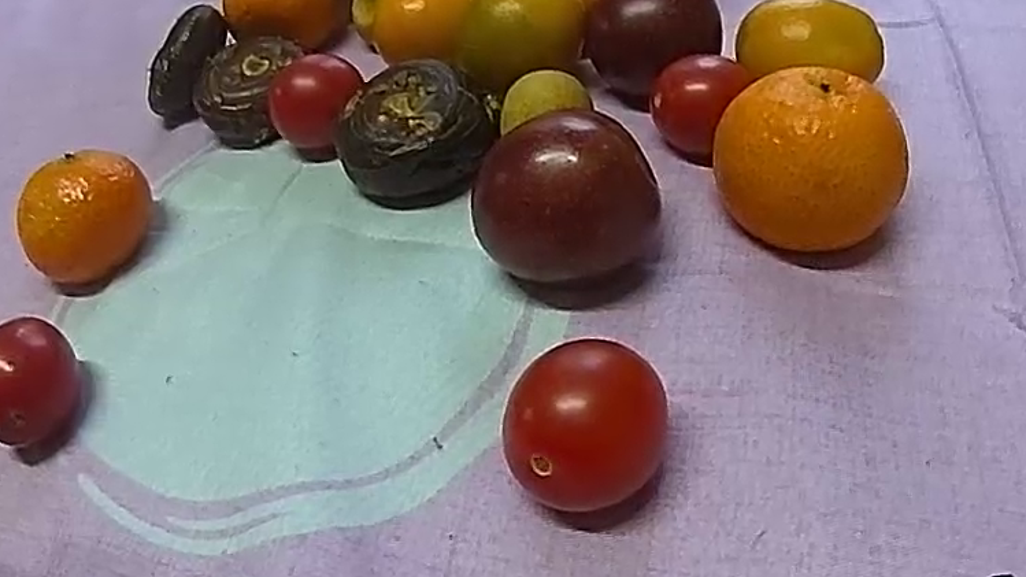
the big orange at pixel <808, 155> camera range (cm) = 17.5
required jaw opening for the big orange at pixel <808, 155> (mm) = 44
